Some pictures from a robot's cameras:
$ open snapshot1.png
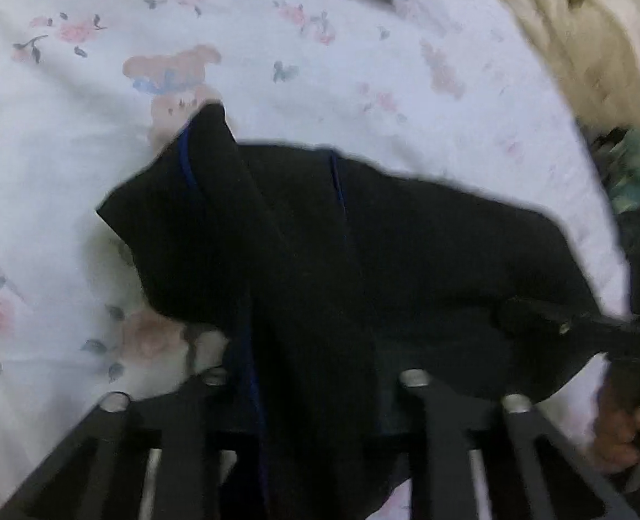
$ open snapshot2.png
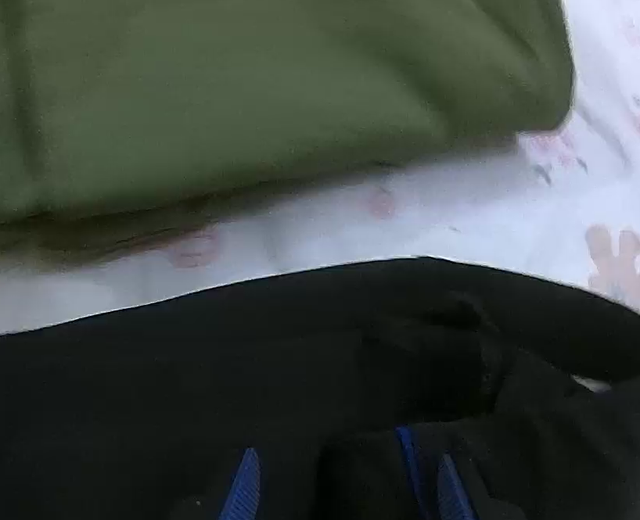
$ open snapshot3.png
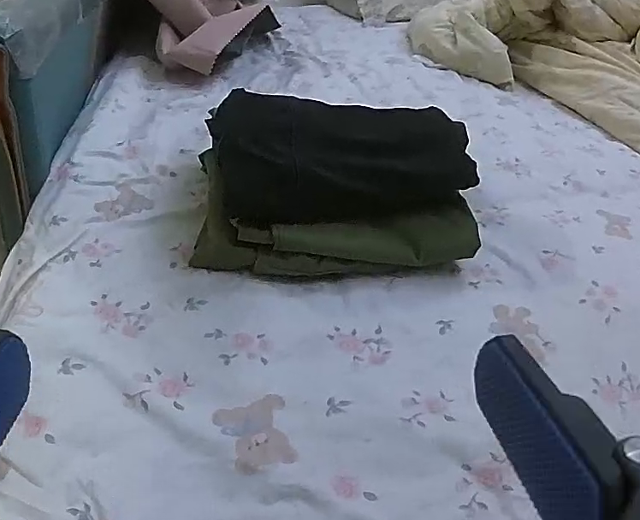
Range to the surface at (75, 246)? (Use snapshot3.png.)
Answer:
Roughly 46.5 centimetres.
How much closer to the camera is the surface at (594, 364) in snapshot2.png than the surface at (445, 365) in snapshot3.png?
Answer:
27.2 centimetres.
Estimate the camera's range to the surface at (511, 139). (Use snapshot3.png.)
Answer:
Roughly 75.1 centimetres.
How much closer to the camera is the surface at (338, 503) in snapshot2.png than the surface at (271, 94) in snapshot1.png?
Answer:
5.1 centimetres.
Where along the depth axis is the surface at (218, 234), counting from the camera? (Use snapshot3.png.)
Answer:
Roughly 47.9 centimetres.
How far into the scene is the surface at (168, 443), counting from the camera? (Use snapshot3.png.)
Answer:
Roughly 32.6 centimetres.
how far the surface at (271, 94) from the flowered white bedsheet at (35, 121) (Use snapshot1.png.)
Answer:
Roughly 12.8 centimetres.
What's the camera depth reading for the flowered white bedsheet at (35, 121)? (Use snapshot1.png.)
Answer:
Roughly 10.3 centimetres.
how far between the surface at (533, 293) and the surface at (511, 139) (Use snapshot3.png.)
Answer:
Roughly 34.4 centimetres.
